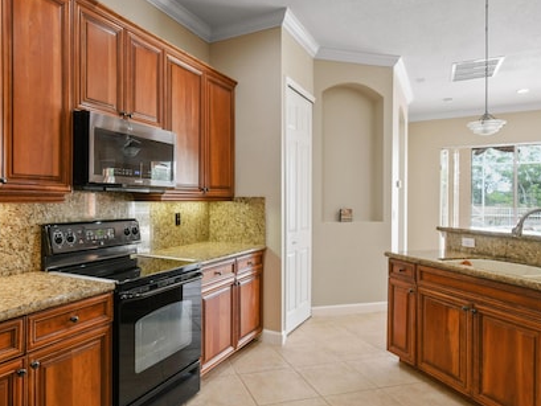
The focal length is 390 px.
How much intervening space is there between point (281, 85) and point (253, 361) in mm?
2344

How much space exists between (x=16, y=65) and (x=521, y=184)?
780 centimetres

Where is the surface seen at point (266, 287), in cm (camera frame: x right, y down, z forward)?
(-5, 77, 349)

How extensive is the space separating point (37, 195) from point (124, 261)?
789 mm

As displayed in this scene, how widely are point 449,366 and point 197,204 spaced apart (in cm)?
229

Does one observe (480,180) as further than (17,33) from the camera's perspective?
Yes

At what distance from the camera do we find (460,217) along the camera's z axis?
7537mm

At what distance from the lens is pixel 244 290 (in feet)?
10.3

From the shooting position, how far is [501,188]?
7359 mm

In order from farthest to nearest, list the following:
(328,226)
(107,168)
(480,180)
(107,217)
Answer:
(480,180) > (328,226) > (107,217) > (107,168)

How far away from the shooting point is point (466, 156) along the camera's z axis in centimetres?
750

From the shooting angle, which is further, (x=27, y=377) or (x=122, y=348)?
(x=122, y=348)

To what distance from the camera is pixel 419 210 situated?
7.63 m

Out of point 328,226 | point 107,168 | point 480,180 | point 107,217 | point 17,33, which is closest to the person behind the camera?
point 17,33

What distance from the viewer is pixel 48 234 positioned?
2.00 metres

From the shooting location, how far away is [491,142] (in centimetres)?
732

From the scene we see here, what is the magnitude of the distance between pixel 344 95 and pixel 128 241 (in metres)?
3.12

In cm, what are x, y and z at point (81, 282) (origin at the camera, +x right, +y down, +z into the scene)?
(-92, 39, 176)

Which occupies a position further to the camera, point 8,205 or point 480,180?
point 480,180

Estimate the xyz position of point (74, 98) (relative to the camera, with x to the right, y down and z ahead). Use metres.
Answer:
(-1.05, -0.56, 1.95)

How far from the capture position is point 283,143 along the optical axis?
345 centimetres

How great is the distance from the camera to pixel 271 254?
3456 mm

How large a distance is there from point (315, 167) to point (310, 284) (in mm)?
1277
